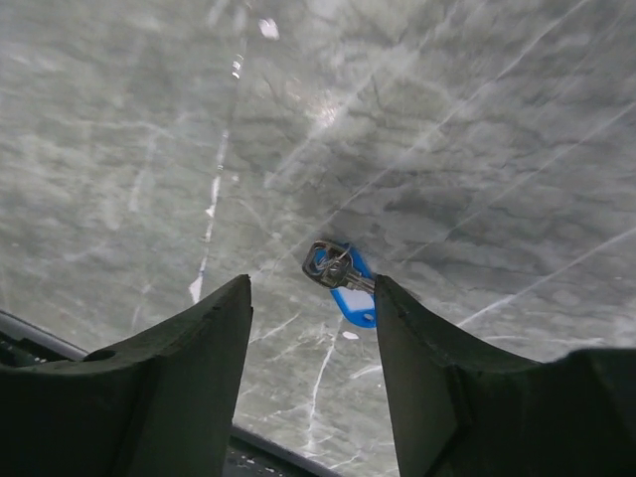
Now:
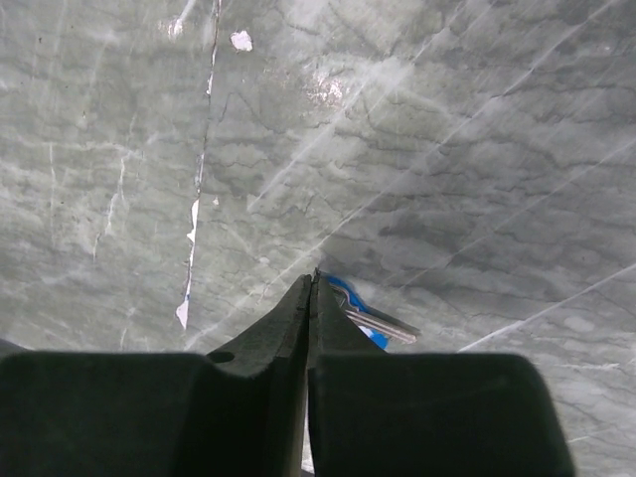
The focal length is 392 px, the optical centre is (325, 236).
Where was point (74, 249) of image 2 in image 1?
[97, 226]
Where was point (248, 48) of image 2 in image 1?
[275, 35]
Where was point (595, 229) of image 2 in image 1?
[578, 204]
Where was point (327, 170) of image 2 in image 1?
[339, 148]
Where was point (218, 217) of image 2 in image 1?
[236, 193]
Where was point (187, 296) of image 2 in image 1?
[201, 272]
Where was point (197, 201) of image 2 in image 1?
[218, 177]
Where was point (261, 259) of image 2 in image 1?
[274, 235]
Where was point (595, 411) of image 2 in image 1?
hidden
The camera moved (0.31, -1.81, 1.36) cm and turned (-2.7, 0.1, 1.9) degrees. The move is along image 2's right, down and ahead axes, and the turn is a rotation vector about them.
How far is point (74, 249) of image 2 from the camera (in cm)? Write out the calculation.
Same point in image 1: (97, 226)
Lens distortion: small
Without the rotation = (97, 226) rotated by (2.7, -0.1, -1.9) degrees = (95, 215)
Parallax in y = 215 - 249 = -34 px
Pixels from centre = 215 - 236 = -21 px
Depth = (focal length * move down - pixels from centre * move ahead) / parallax = (392 * (-1.81) - (-21) * 1.36) / (-34) = (-709.52 - (-28.56)) / (-34) = -680.96 / (-34) = 20.0 cm
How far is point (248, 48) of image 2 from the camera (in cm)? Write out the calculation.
Same point in image 1: (275, 35)
Lens distortion: small
Without the rotation = (275, 35) rotated by (2.7, -0.1, -1.9) degrees = (266, 13)
Parallax in y = 13 - 48 = -35 px
Pixels from centre = 13 - 236 = -223 px
Depth = (focal length * move down - pixels from centre * move ahead) / parallax = (392 * (-1.81) - (-223) * 1.36) / (-35) = (-709.52 - (-303.28)) / (-35) = -406.24 / (-35) = 11.6 cm
